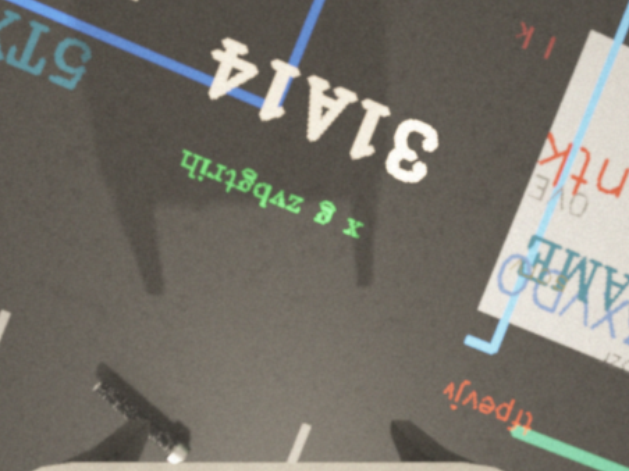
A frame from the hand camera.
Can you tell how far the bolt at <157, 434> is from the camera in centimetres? About 16.2 centimeters.
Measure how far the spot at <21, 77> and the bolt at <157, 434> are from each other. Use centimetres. About 15.2 centimeters.
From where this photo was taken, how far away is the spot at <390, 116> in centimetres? About 17.7 centimeters.
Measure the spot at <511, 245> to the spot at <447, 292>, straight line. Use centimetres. About 3.5 centimeters.
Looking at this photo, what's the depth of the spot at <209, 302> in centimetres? About 16.9 centimeters.
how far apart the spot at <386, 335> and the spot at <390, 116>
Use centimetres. About 9.3 centimeters.
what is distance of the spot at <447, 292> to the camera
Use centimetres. About 18.4 centimeters.
